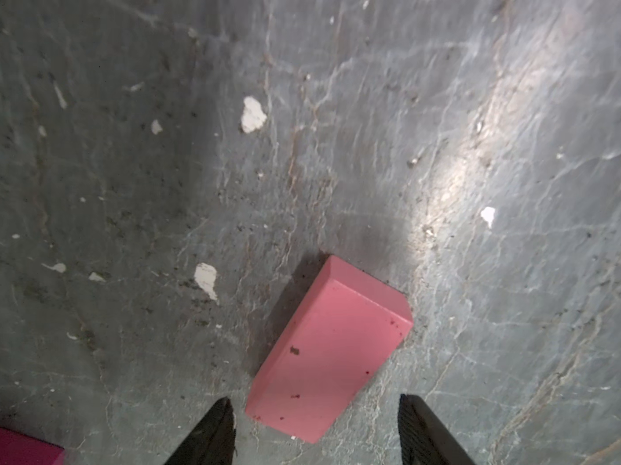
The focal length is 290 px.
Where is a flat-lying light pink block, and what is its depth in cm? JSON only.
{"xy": [349, 324], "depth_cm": 8.5}
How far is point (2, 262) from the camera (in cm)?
10.0
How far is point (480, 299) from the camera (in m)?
0.10
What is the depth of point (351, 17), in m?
0.07
